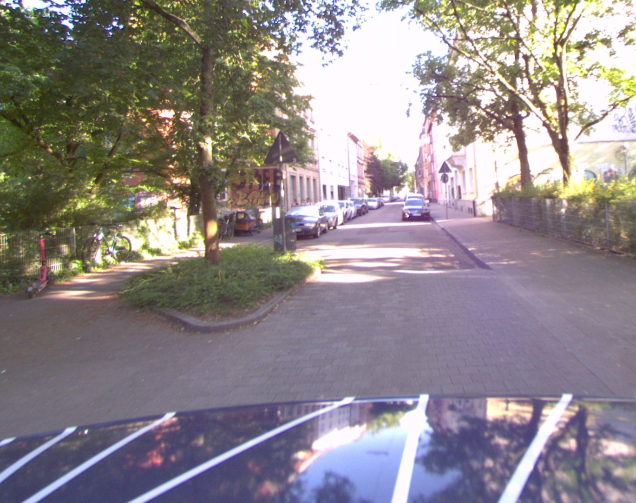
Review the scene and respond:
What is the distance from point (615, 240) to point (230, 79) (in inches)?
357

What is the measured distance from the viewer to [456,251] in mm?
12675

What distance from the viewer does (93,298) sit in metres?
9.88

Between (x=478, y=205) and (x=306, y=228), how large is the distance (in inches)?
399

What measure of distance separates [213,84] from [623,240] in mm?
9223

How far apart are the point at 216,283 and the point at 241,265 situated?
1.48 m

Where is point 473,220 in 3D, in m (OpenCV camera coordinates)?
(8.46, -1.56, 21.79)

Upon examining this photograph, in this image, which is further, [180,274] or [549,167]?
[549,167]

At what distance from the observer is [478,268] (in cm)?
936

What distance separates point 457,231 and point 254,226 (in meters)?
9.46

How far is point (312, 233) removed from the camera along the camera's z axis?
18730 mm

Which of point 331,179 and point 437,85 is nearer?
point 437,85

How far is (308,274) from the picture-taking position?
8.65 metres

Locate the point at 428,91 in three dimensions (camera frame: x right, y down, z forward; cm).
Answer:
(433, -628, 1567)

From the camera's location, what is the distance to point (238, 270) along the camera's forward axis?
8.71 m

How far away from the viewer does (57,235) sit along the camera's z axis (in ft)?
43.1

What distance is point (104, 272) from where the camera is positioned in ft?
42.3

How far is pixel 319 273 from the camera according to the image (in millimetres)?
9365

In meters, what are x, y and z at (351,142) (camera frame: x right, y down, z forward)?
(5.01, -15.54, 60.60)

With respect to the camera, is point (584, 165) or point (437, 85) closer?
point (437, 85)

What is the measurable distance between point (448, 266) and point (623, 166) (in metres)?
18.0

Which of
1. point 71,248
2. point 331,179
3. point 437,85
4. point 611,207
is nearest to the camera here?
point 611,207

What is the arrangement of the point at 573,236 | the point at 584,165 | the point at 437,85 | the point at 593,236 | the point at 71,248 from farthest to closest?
the point at 584,165 > the point at 437,85 > the point at 71,248 > the point at 573,236 > the point at 593,236
